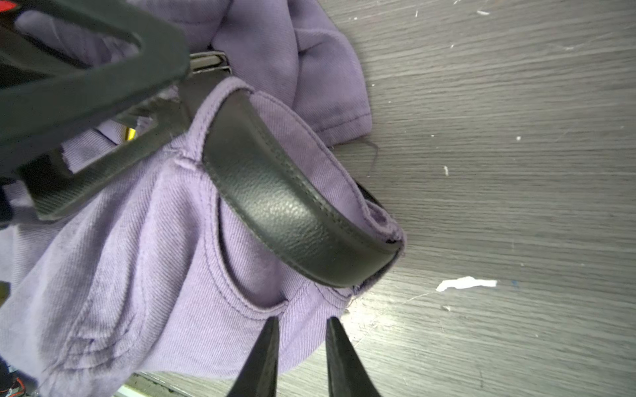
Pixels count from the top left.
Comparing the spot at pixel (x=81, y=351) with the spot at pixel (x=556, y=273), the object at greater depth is the spot at pixel (x=556, y=273).
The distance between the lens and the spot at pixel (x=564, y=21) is thirteen centimetres.
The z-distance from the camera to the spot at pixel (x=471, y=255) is fourteen centimetres.
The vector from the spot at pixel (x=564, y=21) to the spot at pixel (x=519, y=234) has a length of twelve centimetres.
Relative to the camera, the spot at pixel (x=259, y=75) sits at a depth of fifteen centimetres.
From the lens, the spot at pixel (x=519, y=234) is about thirteen centimetres away.
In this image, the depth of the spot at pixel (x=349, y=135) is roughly sixteen centimetres.
